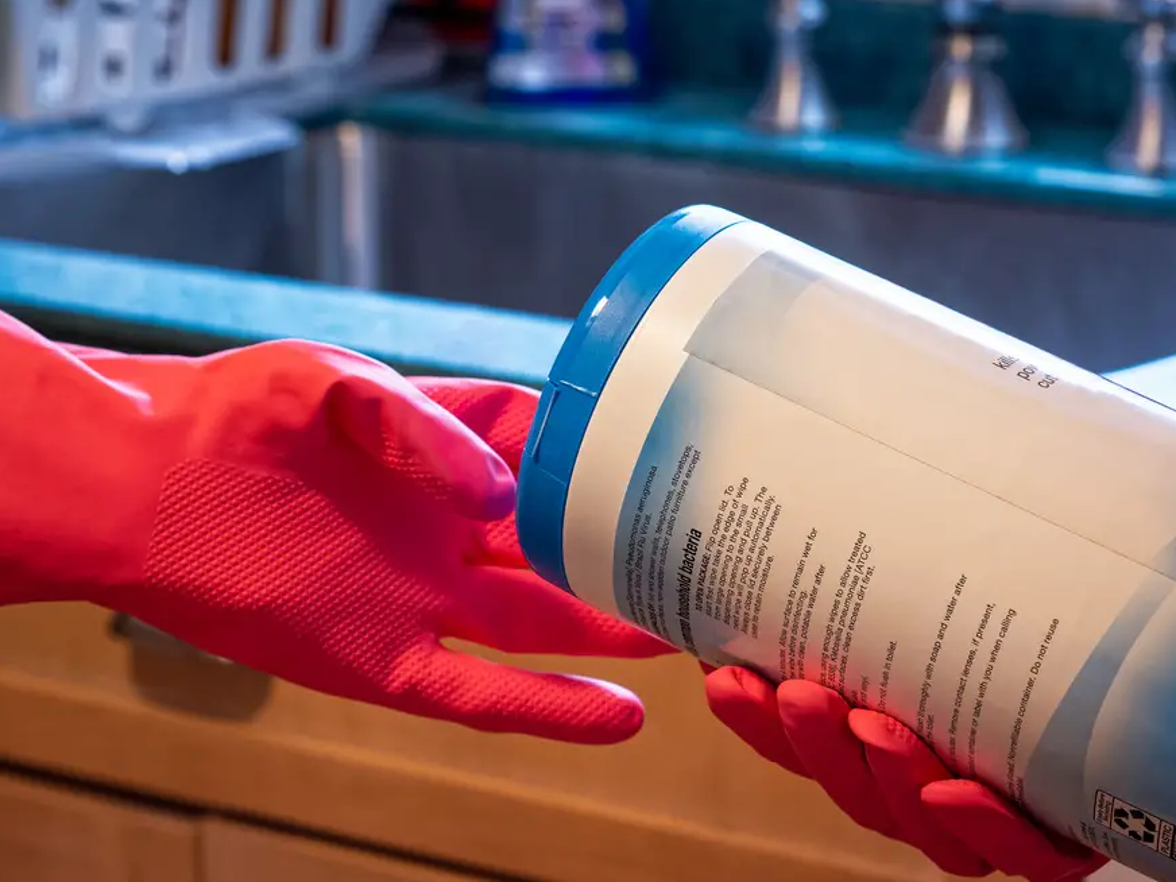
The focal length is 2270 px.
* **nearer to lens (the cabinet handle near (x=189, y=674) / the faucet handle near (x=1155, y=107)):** The cabinet handle
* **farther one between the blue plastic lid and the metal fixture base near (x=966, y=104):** The metal fixture base
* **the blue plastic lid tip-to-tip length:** 4 inches
